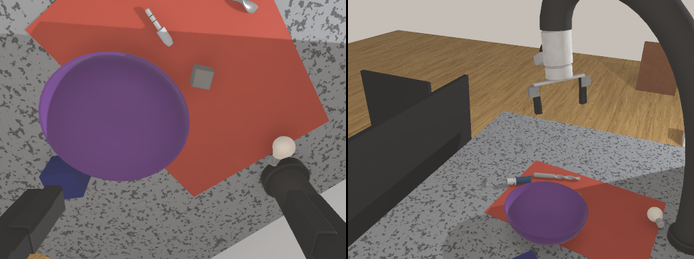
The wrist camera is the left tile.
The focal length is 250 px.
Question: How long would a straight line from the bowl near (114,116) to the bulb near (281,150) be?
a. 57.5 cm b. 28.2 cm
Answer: b

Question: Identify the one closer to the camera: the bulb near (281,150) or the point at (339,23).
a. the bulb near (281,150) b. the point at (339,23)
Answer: b

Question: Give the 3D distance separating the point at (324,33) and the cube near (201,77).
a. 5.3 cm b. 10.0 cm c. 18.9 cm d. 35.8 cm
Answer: c

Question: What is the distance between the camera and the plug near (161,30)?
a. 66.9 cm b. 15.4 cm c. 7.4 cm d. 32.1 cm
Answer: d

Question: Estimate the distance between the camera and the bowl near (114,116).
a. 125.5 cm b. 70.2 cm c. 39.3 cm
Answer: c

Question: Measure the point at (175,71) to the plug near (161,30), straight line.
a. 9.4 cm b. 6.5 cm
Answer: b

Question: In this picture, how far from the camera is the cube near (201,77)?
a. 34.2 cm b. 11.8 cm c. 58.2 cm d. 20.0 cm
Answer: a

